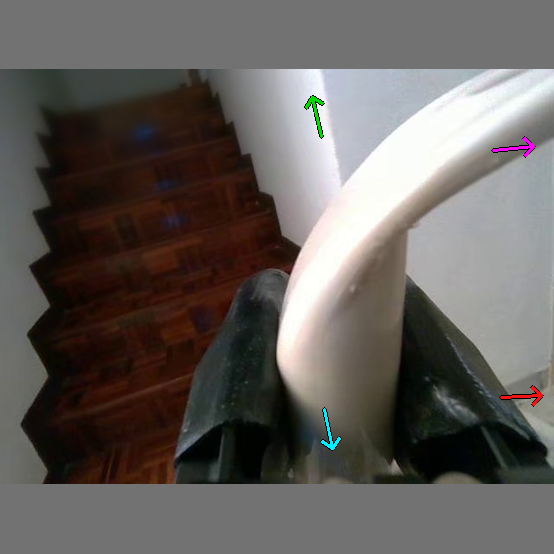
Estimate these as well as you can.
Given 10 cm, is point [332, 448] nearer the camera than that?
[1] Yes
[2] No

1

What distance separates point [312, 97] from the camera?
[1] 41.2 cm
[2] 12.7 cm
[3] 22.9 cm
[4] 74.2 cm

4

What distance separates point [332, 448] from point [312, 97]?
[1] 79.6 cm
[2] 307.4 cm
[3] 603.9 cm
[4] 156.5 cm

1

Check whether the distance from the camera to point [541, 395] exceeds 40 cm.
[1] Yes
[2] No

1

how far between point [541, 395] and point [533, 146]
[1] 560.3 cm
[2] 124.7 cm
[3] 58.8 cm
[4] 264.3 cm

2

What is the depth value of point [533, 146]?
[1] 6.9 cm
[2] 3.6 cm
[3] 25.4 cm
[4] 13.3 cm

1

